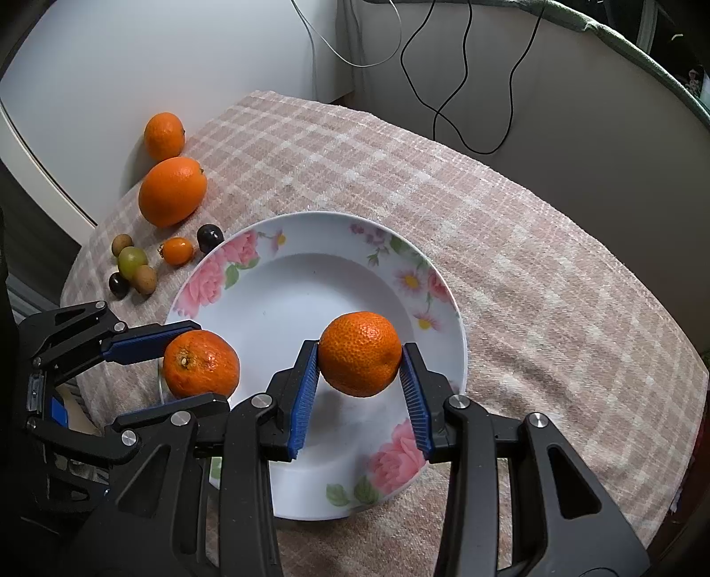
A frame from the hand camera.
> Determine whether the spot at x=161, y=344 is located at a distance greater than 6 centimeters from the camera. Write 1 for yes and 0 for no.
1
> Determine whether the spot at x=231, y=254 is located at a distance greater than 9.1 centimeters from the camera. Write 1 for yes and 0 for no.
1
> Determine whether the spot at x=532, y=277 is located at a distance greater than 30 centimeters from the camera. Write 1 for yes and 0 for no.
0
